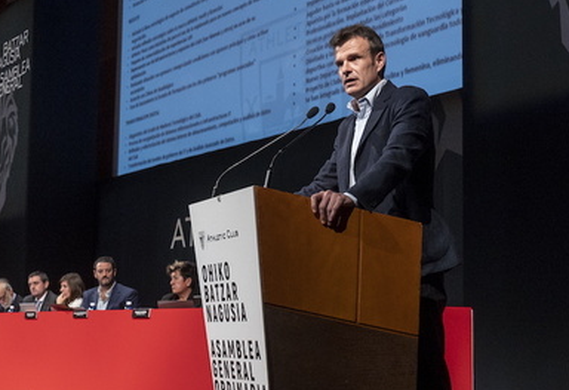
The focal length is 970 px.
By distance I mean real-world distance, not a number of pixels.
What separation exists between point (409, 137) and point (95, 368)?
288 cm

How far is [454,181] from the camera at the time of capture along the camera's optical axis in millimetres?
5327

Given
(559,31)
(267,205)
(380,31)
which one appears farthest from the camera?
(380,31)

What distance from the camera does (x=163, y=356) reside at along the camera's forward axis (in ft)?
13.3

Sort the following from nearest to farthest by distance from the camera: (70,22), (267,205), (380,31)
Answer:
(267,205)
(380,31)
(70,22)

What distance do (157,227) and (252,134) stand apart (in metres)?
1.72

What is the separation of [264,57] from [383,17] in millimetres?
1170

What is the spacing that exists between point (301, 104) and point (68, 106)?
10.8ft

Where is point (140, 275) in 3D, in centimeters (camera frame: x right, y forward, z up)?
(-125, 832, -69)

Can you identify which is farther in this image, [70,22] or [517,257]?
[70,22]

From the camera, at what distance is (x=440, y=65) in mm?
5348

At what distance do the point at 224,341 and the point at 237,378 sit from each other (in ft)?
0.29

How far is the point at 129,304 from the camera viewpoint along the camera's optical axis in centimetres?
555

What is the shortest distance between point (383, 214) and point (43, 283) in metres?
4.85

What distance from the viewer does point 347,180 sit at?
7.35 ft

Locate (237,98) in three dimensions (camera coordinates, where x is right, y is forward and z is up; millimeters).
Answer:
(-330, 6850, 675)

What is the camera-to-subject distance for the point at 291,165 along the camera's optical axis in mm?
6571

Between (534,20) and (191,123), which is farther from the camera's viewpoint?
(191,123)

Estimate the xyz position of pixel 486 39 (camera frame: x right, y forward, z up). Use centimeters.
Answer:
(99, 495, 76)

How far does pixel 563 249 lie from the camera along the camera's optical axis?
453cm

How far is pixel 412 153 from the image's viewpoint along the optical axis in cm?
206

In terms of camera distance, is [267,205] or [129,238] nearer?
[267,205]

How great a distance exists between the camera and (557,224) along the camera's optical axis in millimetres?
4572
